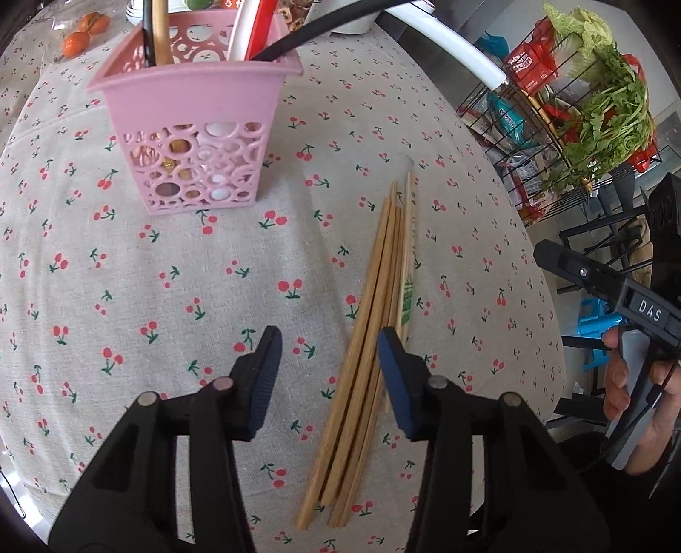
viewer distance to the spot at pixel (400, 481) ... 12.7 centimeters
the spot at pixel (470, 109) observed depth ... 43.2 centimeters
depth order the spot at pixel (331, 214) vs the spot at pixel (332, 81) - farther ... the spot at pixel (332, 81)
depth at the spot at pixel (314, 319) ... 14.8 centimeters
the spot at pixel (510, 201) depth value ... 27.4 centimeters
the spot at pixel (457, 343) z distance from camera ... 17.8 centimeters
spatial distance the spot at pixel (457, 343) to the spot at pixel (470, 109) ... 51.9 centimeters
